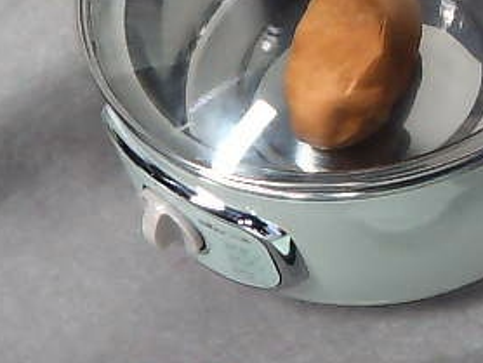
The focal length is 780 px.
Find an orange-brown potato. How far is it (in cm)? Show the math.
Position in the image: (355, 42)
Edge pixels: (292, 43), (412, 73)
Size in pixels = sqrt((412 - 292)^2 + (73 - 43)^2) = 124 px
Real size ≈ 6.0 cm
Depth = focal length * real size / size in pixels = 780 * 6.0 / 124 = 37.7 cm
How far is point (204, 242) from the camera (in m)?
0.355
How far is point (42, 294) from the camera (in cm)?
46.6
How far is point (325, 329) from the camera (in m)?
0.412
